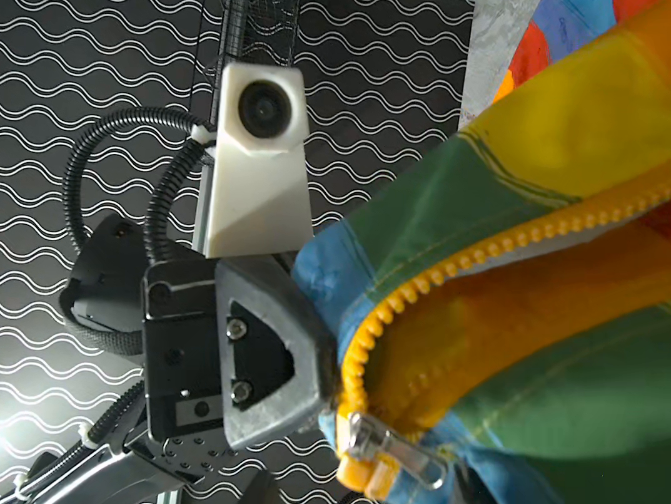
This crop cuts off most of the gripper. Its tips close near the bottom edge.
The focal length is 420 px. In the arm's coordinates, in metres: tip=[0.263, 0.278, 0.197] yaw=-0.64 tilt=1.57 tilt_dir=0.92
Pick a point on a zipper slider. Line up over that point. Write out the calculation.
Zipper slider: at (363, 437)
Spot straight below the gripper: (363, 491)
Error right in the picture ≈ 0.008 m
Error up in the picture ≈ 0.006 m
Picture right, in the arm's axes = (cos(yaw), sin(yaw)) = (cos(-0.64), sin(-0.64)) = (0.802, -0.597)
Picture up, in the arm's axes = (-sin(yaw), cos(yaw)) = (0.597, 0.802)
Move = error right × picture right + error up × picture up = 0.008 × (0.802, -0.597) + 0.006 × (0.597, 0.802) = (0.010, 0.000) m
Goal = tip + move = (0.263, 0.278) + (0.010, 0.000) = (0.273, 0.278) m
Distance to move = √(0.010² + 0.000²) = 0.010 m
Lined up to begin with (within 0.02 m)? 0.010 < 0.02, so yes
